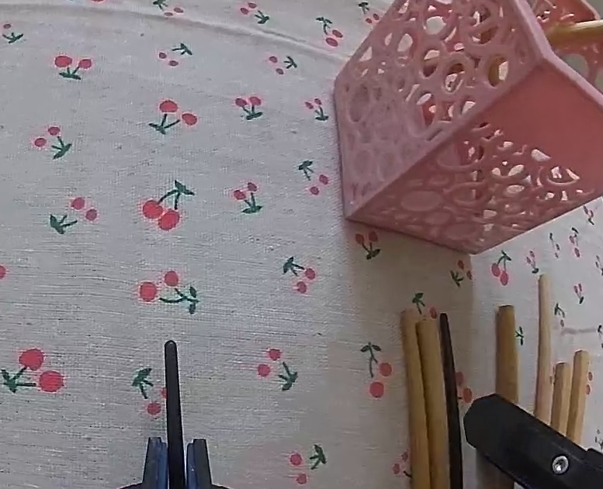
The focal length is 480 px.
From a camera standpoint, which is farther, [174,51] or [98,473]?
[174,51]

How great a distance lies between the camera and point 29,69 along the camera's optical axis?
0.473 feet

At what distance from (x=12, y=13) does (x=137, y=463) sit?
17.4cm

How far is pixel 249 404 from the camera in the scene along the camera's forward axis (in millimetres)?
136

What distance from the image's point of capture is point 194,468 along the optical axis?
0.318 feet

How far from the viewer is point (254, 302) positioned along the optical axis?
0.148 m

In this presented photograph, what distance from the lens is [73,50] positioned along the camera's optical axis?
0.154 meters

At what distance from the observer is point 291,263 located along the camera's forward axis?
0.160 m

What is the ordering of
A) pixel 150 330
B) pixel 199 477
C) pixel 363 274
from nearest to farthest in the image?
pixel 199 477
pixel 150 330
pixel 363 274

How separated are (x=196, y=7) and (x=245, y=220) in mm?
103

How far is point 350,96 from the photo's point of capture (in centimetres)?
18.3

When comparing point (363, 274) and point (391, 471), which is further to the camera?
point (363, 274)

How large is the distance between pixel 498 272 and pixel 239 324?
13.0cm

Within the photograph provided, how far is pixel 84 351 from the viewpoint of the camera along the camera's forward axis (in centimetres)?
12.0

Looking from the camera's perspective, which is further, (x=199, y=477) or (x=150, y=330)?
(x=150, y=330)

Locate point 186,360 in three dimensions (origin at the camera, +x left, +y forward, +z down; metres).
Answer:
(0.033, 0.132, 0.033)

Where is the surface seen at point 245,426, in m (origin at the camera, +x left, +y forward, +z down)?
(0.015, 0.133, 0.053)

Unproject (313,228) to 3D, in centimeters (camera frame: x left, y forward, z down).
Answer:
(-0.4, 16.9, -0.6)

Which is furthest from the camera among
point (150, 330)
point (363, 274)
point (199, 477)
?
point (363, 274)

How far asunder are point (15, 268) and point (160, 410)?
2.33 inches

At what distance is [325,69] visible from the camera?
20.4 centimetres

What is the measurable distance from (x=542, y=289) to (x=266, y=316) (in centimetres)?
15.4

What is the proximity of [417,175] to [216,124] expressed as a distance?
72mm
